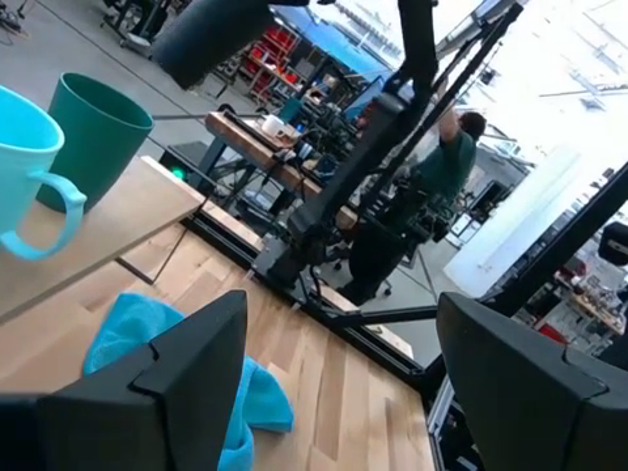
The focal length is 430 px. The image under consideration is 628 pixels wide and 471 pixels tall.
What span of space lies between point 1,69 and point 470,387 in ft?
12.093

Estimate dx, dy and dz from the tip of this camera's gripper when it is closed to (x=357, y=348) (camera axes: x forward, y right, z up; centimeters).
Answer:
(73.2, 7.8, -20.5)

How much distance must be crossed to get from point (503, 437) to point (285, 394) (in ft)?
1.649

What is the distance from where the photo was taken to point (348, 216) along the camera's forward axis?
1898 millimetres

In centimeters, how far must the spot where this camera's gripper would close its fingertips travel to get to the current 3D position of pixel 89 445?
7.4

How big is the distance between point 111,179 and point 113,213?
4.9 centimetres

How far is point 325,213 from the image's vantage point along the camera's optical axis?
771 mm

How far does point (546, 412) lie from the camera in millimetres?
65

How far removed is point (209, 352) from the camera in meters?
0.077

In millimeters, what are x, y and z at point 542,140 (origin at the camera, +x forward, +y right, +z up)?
(4910, 2652, 1102)

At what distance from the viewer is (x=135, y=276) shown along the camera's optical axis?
598mm

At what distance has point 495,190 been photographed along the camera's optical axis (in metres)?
5.220

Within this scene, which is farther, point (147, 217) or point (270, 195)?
point (270, 195)

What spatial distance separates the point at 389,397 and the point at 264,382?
31.6cm

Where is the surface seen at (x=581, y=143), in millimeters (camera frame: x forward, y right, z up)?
(4715, 2989, 1031)

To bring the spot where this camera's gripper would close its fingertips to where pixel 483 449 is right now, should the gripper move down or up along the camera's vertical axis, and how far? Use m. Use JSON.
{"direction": "down", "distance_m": 0.023}

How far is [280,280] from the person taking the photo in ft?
2.700

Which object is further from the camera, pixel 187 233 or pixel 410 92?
pixel 187 233

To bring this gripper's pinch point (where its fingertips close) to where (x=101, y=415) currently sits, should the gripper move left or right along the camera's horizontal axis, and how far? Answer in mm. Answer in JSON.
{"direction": "left", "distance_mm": 33}

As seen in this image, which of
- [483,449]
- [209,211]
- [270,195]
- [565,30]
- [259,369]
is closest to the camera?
[483,449]

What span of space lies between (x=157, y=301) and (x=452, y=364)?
51.0 cm

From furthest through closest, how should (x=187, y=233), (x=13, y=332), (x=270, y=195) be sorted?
(x=270, y=195)
(x=187, y=233)
(x=13, y=332)

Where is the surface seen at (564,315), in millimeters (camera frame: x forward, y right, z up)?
(4991, 2970, -953)

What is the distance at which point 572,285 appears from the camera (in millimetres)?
5051

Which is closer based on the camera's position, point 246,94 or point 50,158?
point 50,158

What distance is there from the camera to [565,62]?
4692 millimetres

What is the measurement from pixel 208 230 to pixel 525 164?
507.3 centimetres
